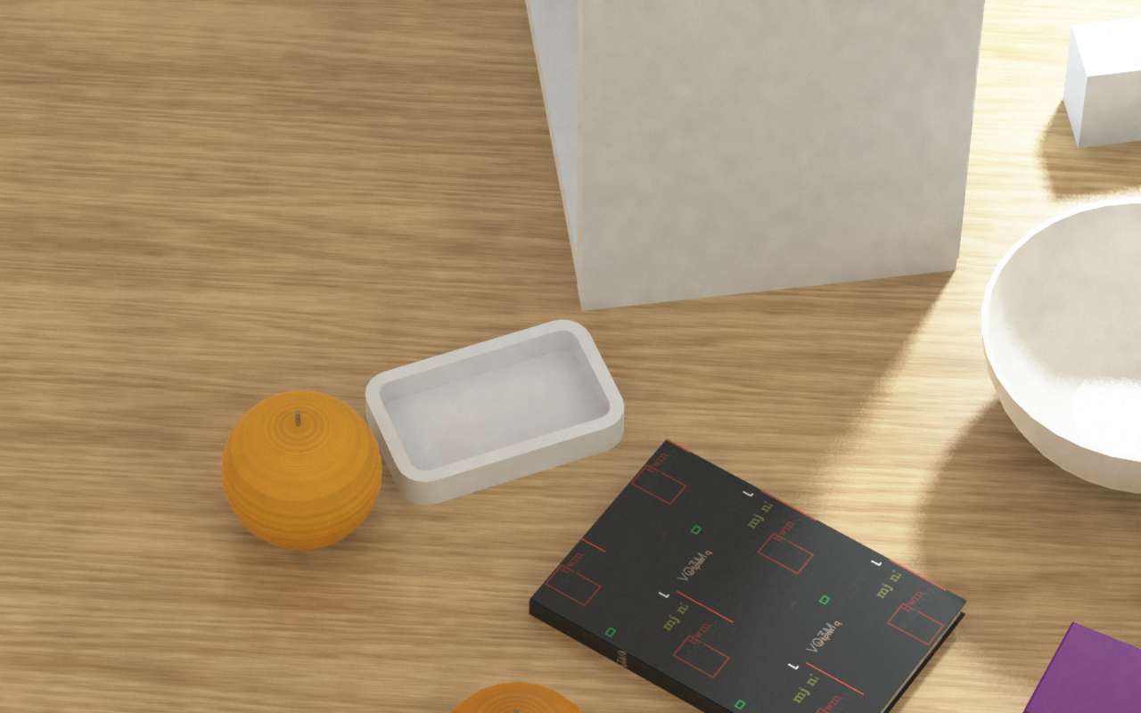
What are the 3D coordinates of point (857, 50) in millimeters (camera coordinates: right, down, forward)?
(144, -153, 2328)

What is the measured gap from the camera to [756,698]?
2.286 meters

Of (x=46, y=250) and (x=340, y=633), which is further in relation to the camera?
(x=46, y=250)

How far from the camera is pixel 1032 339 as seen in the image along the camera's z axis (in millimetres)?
2415

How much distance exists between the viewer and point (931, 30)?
2324mm

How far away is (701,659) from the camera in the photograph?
230.1 centimetres

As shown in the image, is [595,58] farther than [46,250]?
No

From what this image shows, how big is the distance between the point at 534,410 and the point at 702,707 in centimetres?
20.5

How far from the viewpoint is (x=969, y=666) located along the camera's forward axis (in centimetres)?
231.4

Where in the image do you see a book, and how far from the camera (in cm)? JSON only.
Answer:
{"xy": [742, 598], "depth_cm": 232.4}

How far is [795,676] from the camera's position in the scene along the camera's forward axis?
2.294 metres

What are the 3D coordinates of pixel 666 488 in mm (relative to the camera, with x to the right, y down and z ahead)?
(49, 67, 2368)

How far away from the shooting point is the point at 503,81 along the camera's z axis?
8.399 feet

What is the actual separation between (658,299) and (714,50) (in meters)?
0.192

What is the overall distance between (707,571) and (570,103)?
1.045 feet

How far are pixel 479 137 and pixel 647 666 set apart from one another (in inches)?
14.57

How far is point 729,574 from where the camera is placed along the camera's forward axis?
2.334 meters
